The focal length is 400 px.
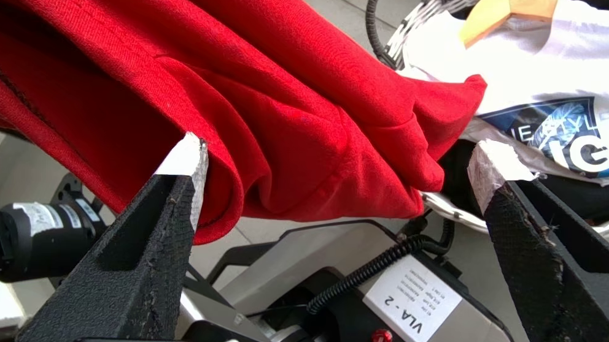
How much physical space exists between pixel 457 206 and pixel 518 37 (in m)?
0.229

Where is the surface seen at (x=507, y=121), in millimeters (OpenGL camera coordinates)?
(232, 57, -451)

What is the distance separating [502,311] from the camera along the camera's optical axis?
2.351 feet

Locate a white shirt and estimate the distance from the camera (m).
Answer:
(589, 84), 0.424 m

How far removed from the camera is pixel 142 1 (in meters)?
0.124

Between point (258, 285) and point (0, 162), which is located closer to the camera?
point (258, 285)

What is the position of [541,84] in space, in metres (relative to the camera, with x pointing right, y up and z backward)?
(0.272, 0.099, -0.450)

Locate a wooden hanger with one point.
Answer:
(503,4)

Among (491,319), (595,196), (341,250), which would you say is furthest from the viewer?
(341,250)

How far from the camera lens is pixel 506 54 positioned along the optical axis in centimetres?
49.8

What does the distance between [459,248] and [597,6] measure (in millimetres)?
455

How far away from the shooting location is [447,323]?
1.727 ft

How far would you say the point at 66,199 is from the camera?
492 millimetres

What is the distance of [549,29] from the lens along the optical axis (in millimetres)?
464

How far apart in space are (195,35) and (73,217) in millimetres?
420

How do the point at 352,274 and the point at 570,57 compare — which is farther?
the point at 352,274

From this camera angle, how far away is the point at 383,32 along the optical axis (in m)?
0.915

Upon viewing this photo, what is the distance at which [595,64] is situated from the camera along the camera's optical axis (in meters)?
0.437

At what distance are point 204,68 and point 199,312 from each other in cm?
32.6
